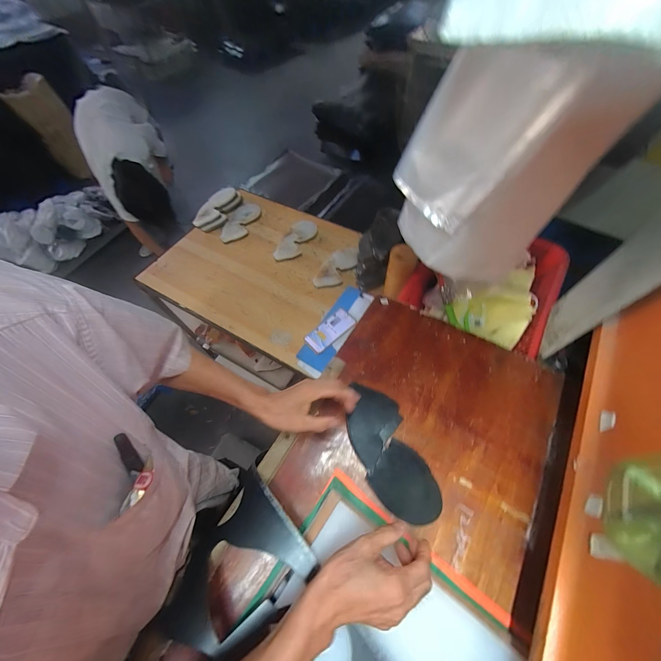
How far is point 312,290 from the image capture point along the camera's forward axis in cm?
96.9

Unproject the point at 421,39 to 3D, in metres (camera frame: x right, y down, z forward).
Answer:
(0.587, -1.879, 1.798)

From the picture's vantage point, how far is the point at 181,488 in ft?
1.133

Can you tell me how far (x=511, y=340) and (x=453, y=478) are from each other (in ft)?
1.410

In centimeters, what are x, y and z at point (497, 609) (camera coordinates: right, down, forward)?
(23.9, 39.9, 39.9)

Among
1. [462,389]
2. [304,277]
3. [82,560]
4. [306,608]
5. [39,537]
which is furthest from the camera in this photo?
[304,277]

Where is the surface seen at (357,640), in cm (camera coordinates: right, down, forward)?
(3.5, 39.8, 35.7)

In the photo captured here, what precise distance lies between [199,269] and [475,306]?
3.141 ft

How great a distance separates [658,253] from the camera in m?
0.403

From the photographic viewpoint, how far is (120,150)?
1415 millimetres

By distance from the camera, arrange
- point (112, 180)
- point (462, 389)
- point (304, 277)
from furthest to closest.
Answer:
1. point (112, 180)
2. point (304, 277)
3. point (462, 389)

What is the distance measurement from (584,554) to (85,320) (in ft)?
1.881

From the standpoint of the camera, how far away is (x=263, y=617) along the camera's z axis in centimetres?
37.1

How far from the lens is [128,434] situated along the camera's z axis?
0.280m

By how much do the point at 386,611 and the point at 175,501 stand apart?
263 mm

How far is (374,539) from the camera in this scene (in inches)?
13.41

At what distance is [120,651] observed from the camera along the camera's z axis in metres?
0.287

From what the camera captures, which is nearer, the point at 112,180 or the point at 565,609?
the point at 565,609

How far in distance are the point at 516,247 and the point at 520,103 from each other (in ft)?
0.625

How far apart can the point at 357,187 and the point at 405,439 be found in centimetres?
192.8

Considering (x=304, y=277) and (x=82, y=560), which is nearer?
(x=82, y=560)

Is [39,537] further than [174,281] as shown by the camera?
No

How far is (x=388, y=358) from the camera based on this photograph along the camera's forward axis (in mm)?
600
